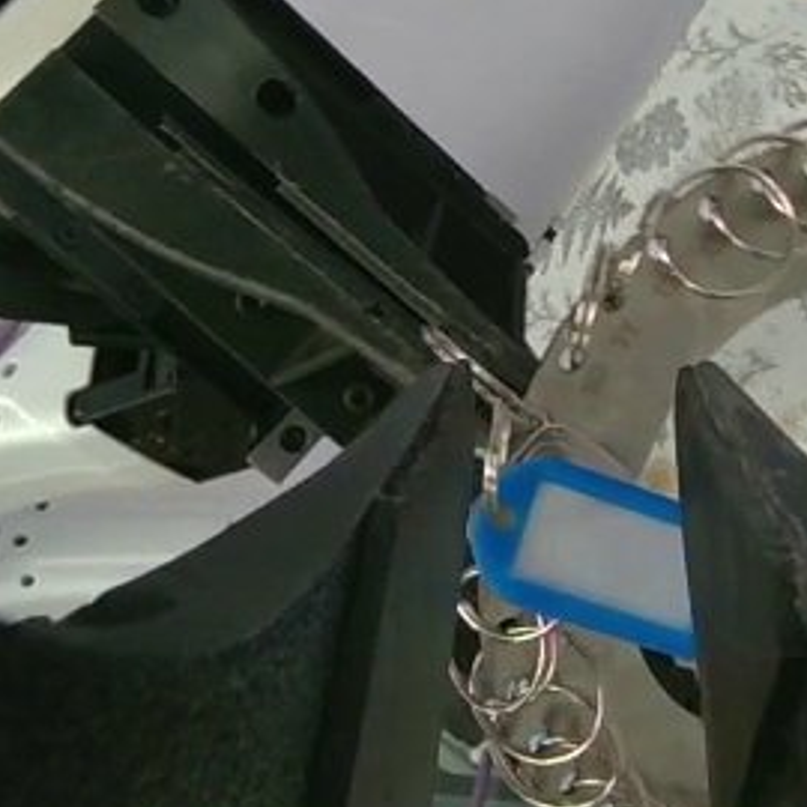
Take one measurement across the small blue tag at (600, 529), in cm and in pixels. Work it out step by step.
Real span ≈ 2.2 cm
Edge pixels: (571, 622), (616, 479)
Span in pixels = sqrt((616 - 571)^2 + (622 - 479)^2) = 150 px
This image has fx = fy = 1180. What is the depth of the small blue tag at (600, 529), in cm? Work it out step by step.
Depth = focal length * real span / span in pixels = 1180 * 2.2 / 150 = 17.3 cm
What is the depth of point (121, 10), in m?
0.222
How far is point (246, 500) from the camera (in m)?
0.526
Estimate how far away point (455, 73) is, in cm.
80.1
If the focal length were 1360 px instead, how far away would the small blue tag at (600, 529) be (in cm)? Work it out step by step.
Depth = focal length * real span / span in pixels = 1360 * 2.2 / 150 = 19.9 cm
